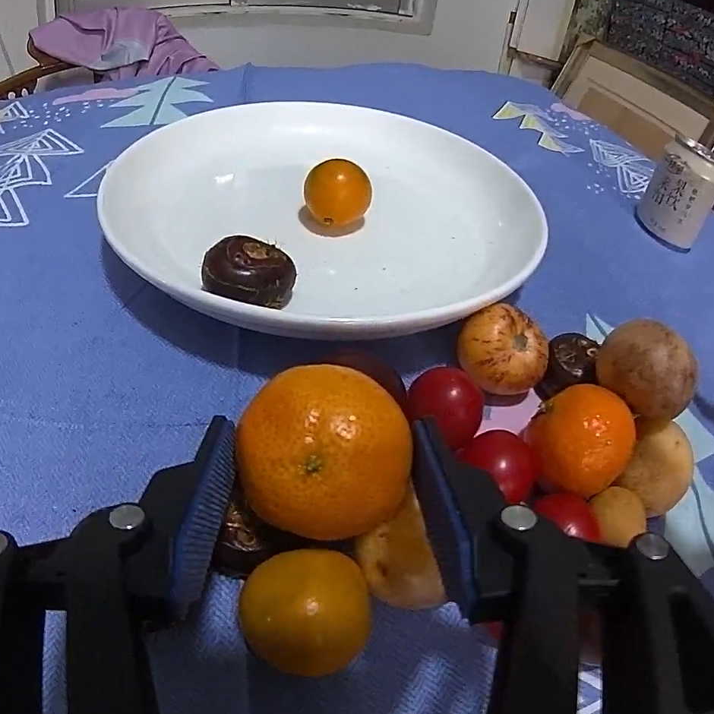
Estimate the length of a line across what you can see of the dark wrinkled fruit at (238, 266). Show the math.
Physical size ~ 4.0 cm
Opposite edges: (203, 257), (294, 282)
Apparent size = sqrt((294 - 203)**2 + (282 - 257)**2) = 94 px
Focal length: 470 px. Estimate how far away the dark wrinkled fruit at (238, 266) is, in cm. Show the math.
Depth = focal length * physical size / apparent size = 470 * 4.0 / 94 = 20.0 cm
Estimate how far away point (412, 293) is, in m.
0.23
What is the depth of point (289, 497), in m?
0.10
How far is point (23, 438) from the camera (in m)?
0.15
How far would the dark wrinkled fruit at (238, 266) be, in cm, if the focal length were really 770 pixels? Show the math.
Depth = focal length * physical size / apparent size = 770 * 4.0 / 94 = 32.8 cm
